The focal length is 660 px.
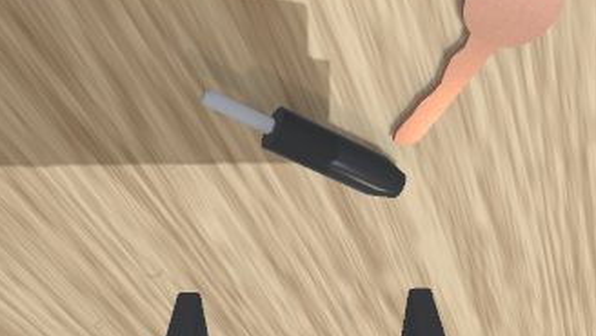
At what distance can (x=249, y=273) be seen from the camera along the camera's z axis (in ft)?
0.658

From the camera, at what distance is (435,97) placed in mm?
153

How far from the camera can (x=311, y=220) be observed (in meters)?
0.185

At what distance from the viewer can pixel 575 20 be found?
14.3 centimetres

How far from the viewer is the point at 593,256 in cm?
19.5

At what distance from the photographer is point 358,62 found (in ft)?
0.493

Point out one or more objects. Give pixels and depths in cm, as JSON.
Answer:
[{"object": "plug", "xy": [315, 148], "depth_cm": 15.4}, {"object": "key", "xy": [491, 28], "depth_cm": 14.0}]

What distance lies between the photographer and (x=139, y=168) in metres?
0.172

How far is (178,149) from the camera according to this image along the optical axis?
16.8 centimetres
